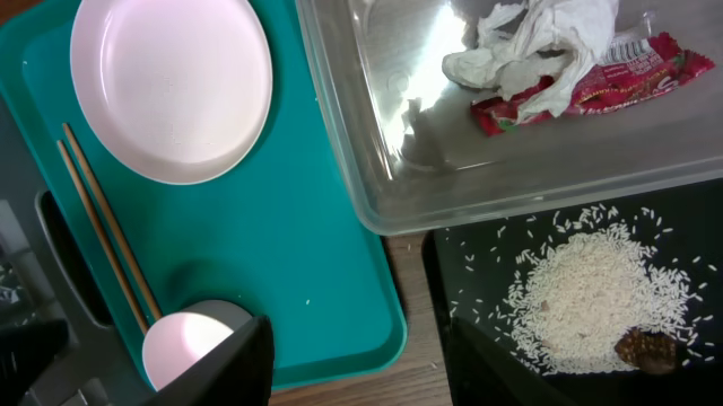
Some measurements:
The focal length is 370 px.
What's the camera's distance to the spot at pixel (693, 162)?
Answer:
191 mm or so.
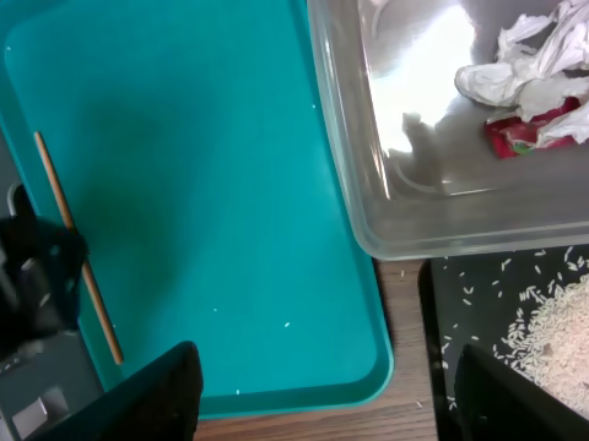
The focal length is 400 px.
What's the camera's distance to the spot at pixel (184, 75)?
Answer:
333 mm or so.
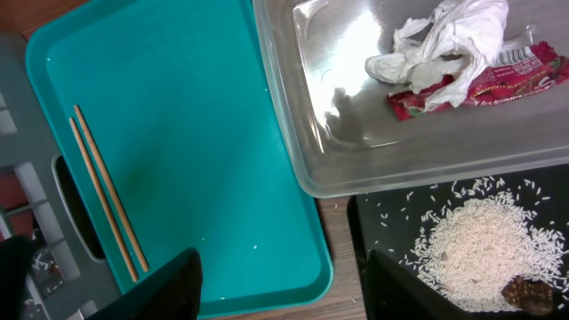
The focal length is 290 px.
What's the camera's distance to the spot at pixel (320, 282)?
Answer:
349 mm or so.
